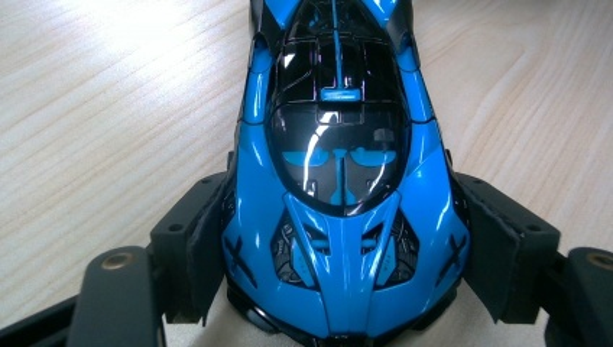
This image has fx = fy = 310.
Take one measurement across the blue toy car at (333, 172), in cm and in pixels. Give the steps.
Physical size ~ 5.7 cm
Edges: (229, 172), (451, 172)
Size in pixels = 451 - 229 = 222 px
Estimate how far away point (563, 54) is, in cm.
15.1
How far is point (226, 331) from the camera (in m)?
0.09
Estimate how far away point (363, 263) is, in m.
0.07
